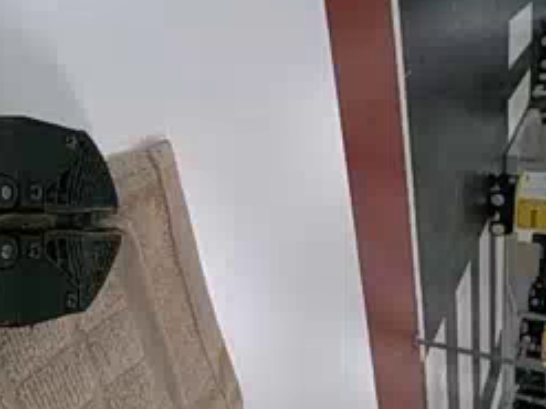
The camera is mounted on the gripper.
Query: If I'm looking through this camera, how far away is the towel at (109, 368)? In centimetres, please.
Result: It's roughly 22 cm from the lens.
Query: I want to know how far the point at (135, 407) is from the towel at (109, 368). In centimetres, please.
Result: Roughly 3 cm.
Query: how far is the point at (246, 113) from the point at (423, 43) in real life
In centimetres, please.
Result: My estimate is 322 cm.
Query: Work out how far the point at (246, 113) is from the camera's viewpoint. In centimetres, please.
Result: 29 cm or so.
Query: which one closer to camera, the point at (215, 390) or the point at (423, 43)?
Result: Closer: the point at (215, 390)
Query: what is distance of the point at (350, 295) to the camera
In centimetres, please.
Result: 43 cm, roughly.
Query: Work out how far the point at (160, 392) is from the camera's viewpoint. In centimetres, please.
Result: Maybe 24 cm.
